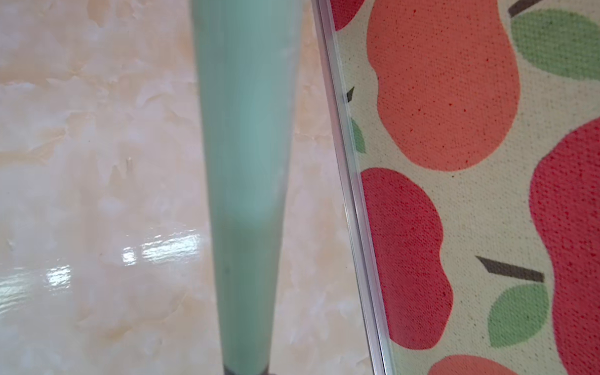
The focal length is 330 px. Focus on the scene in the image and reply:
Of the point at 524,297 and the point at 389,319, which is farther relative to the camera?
the point at 389,319

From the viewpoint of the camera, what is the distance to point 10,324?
0.18 m

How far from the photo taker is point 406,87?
13.56 inches

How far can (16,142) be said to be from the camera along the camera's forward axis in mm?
191

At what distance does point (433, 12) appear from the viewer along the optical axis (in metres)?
0.32

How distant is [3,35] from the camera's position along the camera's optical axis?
19.5cm

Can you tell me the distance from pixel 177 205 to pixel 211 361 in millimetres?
116

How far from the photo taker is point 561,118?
10.00 inches

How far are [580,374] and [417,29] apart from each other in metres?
0.28

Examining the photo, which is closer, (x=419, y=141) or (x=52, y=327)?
(x=52, y=327)

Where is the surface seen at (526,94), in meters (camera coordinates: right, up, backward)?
(0.154, 0.059, -0.268)

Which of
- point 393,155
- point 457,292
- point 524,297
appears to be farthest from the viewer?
point 393,155

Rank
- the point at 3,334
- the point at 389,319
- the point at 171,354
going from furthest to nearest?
the point at 389,319 → the point at 171,354 → the point at 3,334

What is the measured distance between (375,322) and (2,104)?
0.38 m

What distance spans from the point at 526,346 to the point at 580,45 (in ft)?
0.67

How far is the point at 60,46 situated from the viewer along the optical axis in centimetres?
21.3

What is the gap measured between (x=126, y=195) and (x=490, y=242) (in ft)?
0.95

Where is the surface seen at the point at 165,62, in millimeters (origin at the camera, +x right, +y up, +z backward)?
(-107, 92, -251)

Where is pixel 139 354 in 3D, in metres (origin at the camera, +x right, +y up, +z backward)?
(-0.116, -0.112, -0.216)

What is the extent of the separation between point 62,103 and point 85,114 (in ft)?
0.05

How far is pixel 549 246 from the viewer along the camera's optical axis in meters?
0.27

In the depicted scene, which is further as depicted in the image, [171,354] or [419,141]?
[419,141]

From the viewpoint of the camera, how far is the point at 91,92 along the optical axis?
0.722 ft
